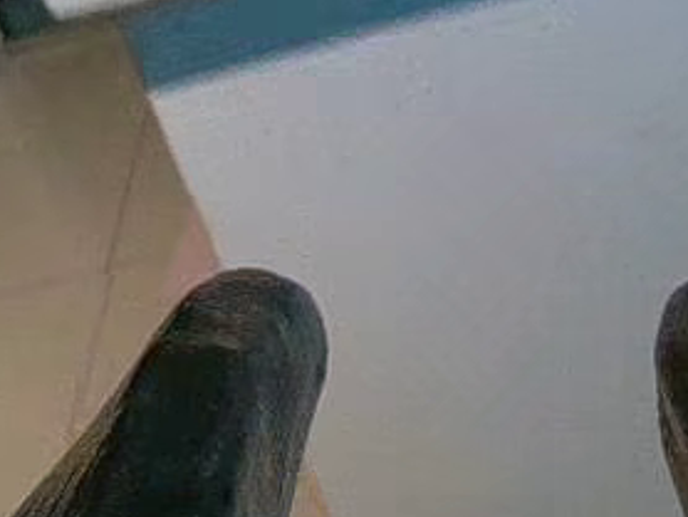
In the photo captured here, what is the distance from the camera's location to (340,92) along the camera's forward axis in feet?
1.431

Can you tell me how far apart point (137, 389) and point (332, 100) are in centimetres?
37.2

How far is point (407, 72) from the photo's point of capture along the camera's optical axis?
1.419 feet

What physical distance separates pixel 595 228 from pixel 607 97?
0.240 feet

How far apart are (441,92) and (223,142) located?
0.324ft

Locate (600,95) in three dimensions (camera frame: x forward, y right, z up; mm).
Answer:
(445, 116, 74)

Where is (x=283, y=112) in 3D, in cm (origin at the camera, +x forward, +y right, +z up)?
(44.0, -2.6, 6.4)

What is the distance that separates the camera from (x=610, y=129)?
45.8 centimetres

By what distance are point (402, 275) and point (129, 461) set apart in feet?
1.427

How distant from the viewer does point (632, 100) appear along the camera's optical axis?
1.471 feet

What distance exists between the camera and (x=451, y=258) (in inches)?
19.50

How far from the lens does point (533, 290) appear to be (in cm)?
51.1

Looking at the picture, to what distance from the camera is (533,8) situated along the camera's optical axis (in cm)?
41.8

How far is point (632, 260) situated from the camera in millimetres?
505

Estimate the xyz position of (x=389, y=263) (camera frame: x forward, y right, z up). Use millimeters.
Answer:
(494, 23, -2)

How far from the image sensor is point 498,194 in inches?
18.66

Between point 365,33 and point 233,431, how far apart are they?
0.366 metres
